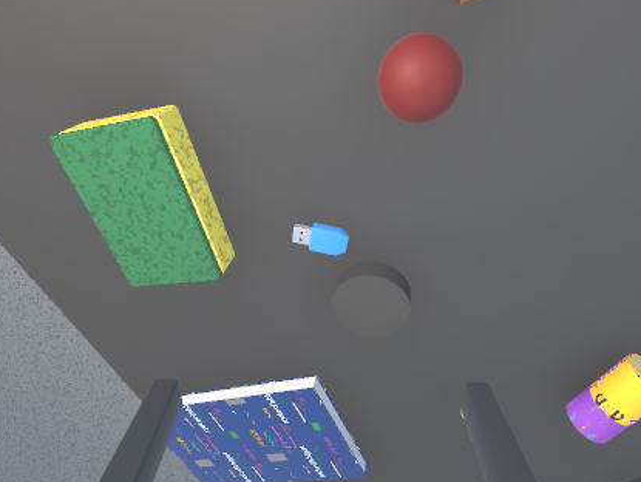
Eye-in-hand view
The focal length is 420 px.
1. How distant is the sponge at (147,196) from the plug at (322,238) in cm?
10.7
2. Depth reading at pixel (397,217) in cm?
25.9
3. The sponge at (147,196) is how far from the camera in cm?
25.1
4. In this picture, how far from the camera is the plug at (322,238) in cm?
26.8
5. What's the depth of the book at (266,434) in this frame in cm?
38.5
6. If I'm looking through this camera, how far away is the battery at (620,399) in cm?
26.4
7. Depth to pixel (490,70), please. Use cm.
20.7
